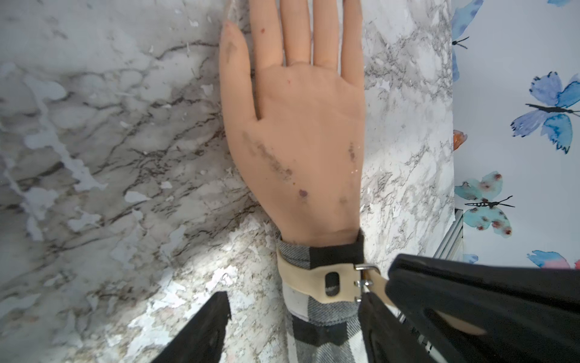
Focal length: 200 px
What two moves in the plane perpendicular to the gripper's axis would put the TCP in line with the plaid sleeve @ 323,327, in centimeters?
Move the gripper 2.0 cm to the right and 5.0 cm down.
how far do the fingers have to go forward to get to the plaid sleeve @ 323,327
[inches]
That'd be 0.7 in.
